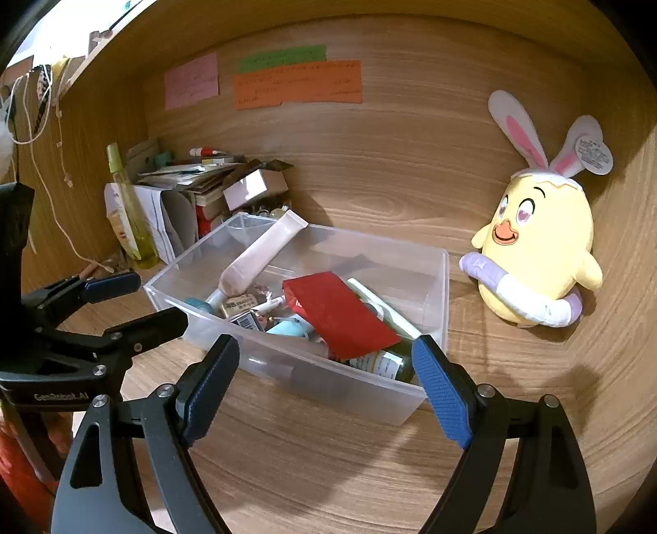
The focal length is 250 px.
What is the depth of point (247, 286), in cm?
27.3
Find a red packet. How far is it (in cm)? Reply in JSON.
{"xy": [337, 316], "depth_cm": 20.9}
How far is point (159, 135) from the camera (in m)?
0.397
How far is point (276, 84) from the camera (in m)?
0.295
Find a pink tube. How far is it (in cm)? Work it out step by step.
Location: (259, 255)
Opposite edges: (244, 250), (264, 269)
Size in the image = sqrt((264 - 244)^2 + (269 - 250)^2) = 28 px
Real size: about 3.1 cm
Distance = focal length * real size / size in the image = 250 * 3.1 / 28 = 27.7 cm
